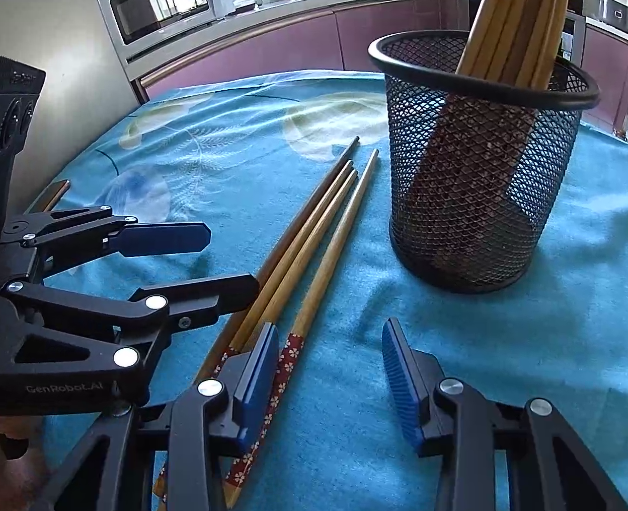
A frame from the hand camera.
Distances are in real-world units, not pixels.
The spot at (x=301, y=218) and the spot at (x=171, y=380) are 11.4 centimetres apart.
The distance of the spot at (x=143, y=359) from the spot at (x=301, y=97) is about 30.7 centimetres.
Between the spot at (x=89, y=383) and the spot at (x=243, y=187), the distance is 17.6 centimetres.
